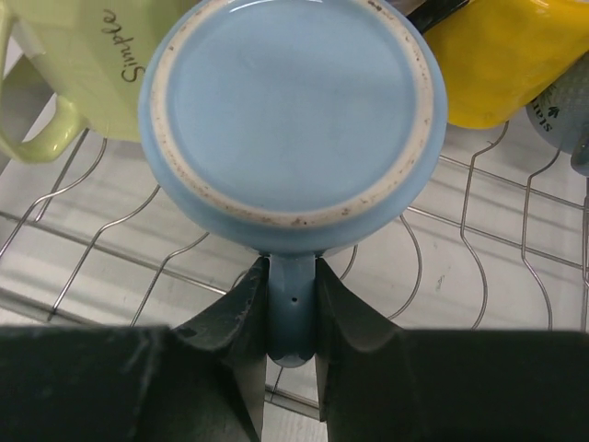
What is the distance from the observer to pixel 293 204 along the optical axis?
0.098m

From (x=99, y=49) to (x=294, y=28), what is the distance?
0.080 meters

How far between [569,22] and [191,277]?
0.758 ft

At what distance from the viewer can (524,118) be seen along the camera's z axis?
29.5 cm

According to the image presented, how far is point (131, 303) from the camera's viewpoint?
0.215 meters

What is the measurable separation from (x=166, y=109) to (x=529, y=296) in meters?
0.262

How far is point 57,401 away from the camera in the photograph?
0.100ft

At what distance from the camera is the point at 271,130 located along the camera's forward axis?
0.106m

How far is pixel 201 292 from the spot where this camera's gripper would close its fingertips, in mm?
96

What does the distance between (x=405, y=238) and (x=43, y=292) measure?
0.763 feet

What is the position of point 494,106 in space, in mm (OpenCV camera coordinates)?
(115, -68, 205)

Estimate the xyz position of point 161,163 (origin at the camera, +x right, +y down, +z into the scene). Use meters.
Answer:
(-0.038, -0.017, 0.102)

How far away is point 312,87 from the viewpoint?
0.110 meters

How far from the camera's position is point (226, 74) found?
0.110 m

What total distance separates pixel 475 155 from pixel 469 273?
0.094 meters

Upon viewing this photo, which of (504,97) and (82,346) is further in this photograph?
(504,97)

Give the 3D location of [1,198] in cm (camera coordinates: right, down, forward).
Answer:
(-18.7, -1.6, 22.5)

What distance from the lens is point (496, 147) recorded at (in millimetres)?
283

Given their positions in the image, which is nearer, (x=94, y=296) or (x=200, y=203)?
(x=200, y=203)

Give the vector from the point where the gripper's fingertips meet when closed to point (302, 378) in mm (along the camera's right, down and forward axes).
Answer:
(5, 73, 61)

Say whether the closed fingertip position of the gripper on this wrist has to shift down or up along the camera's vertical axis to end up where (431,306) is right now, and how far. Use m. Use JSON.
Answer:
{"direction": "down", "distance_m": 0.037}

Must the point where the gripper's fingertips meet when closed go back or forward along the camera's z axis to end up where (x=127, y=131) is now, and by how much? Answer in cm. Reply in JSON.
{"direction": "forward", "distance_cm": 3.6}

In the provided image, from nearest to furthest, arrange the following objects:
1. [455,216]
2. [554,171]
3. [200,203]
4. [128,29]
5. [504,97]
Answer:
[200,203] < [128,29] < [504,97] < [455,216] < [554,171]

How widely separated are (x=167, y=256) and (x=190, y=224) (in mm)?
25

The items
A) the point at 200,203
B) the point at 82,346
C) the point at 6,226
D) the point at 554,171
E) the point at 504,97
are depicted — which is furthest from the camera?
the point at 554,171

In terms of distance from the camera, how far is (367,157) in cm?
10.2

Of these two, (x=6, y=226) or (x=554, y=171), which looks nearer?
(x=6, y=226)
